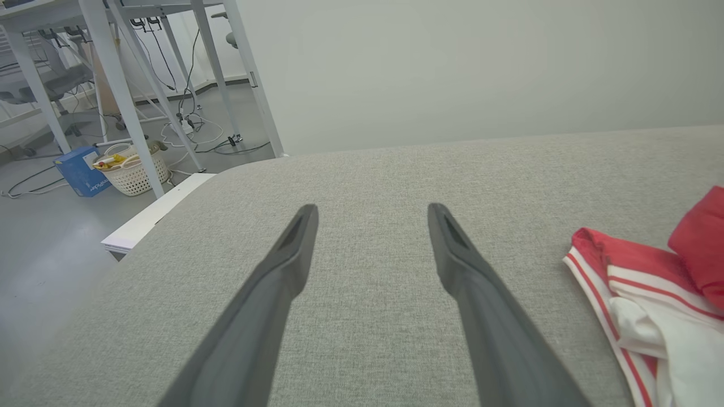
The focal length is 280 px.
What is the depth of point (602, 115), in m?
0.581
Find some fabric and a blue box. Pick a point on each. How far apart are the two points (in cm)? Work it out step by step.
Fabric: pixel (373, 352), depth: about 18.4 cm
Blue box: pixel (86, 180), depth: about 131.9 cm
Offset across the image: about 140.1 cm
Depth offset = 131.9 - 18.4 = 113.5 cm
Straight-line distance = sqrt(offset across the image^2 + depth offset^2) = sqrt(140.1^2 + 113.5^2) = 180.3 cm
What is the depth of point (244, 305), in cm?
6.4
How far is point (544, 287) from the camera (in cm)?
19.9
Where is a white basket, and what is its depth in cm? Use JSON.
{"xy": [126, 176], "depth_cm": 120.1}
